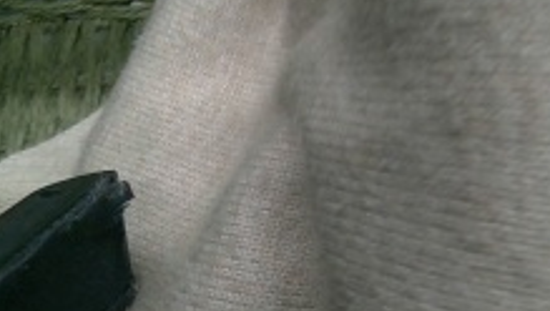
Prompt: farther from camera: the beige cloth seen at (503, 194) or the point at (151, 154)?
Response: point at (151, 154)

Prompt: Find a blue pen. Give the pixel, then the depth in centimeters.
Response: Not in view.

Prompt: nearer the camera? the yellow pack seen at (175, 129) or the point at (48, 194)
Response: Yellow pack not found.

